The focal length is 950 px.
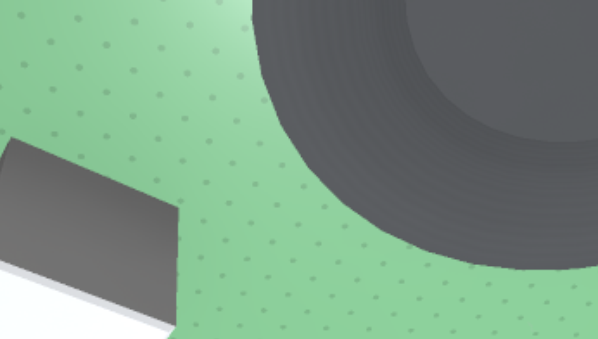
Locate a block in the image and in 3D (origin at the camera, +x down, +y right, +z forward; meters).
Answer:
(50, 298), at (0.032, -0.062, 0.236)

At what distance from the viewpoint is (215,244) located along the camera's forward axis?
11.82 inches

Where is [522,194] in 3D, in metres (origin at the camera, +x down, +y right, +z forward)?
(0.008, 0.067, 0.286)

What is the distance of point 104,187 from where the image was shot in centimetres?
27.5

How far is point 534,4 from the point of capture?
0.842ft

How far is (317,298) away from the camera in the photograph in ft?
1.041

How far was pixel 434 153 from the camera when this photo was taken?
0.275 m

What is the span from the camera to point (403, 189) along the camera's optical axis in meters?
0.278

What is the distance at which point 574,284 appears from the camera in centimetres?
32.4

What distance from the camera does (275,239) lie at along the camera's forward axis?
0.301m
